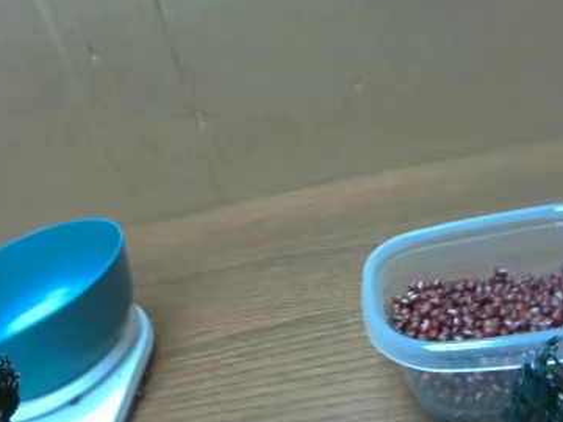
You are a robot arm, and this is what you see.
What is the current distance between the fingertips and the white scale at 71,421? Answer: 0.305 meters
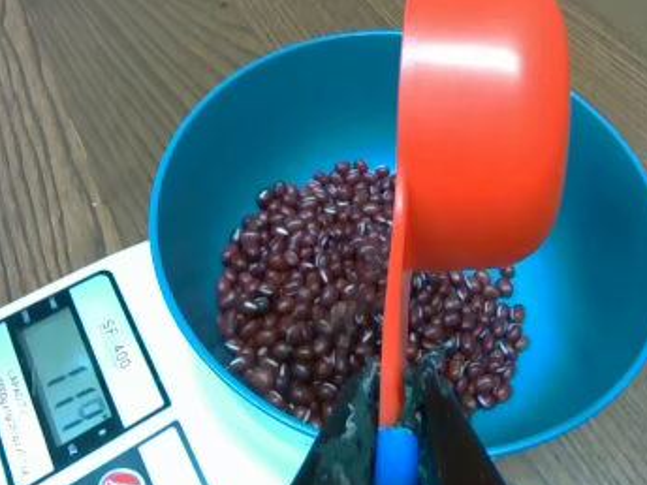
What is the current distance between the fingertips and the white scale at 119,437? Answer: 0.169 meters
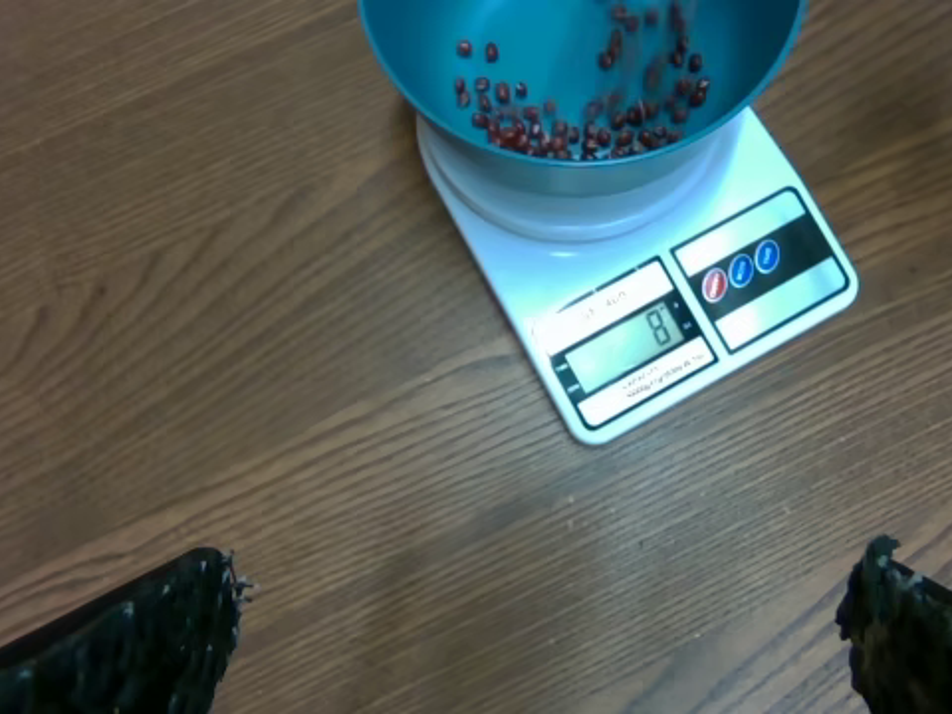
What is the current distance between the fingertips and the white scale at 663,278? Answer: 0.218 meters
